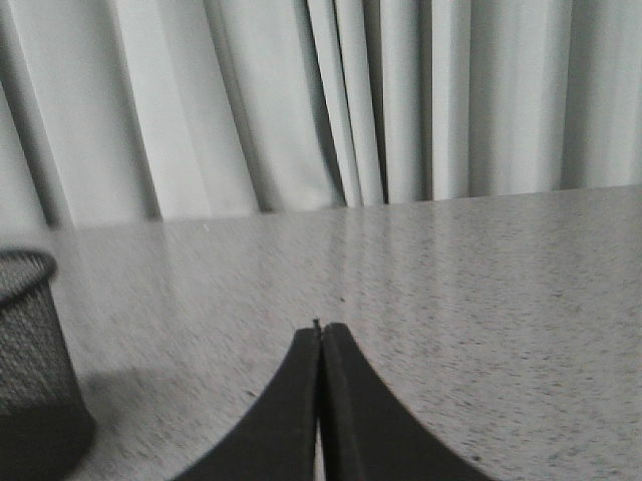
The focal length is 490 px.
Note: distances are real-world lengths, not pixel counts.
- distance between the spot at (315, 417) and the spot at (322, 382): 0.5 inches
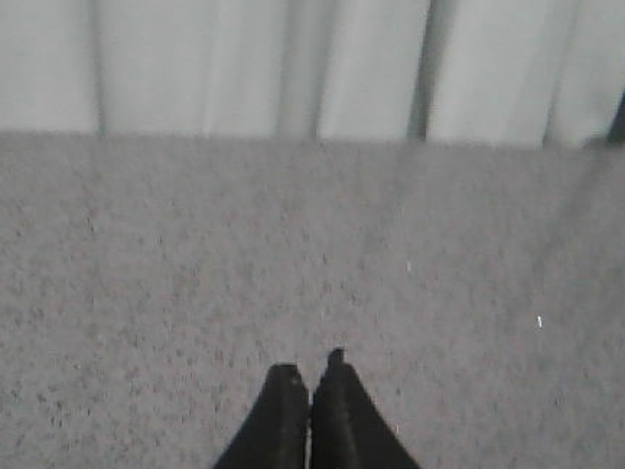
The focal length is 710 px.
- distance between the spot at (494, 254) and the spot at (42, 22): 15.5 inches
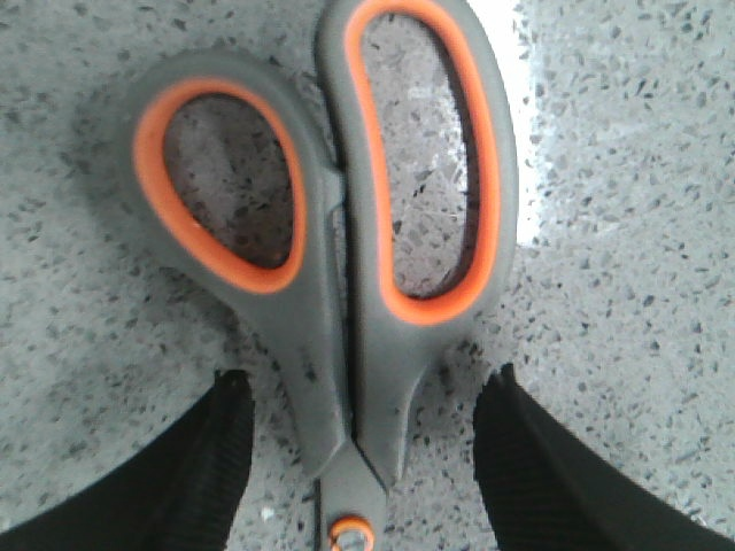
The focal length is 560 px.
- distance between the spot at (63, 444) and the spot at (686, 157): 6.1 inches
